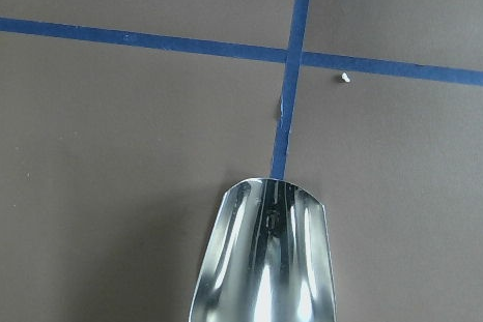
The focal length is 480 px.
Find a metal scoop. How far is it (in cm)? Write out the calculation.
Pixel: (263, 317)
Endpoints: (193, 299), (334, 299)
Size in pixels = 334 - 193 = 141 px
True size: about 9.6 cm
Distance = focal length * true size / size in pixels = 480 * 9.6 / 141 = 32.7 cm
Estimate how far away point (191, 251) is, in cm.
35.8
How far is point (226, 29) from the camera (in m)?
0.349
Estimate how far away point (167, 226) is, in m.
0.358
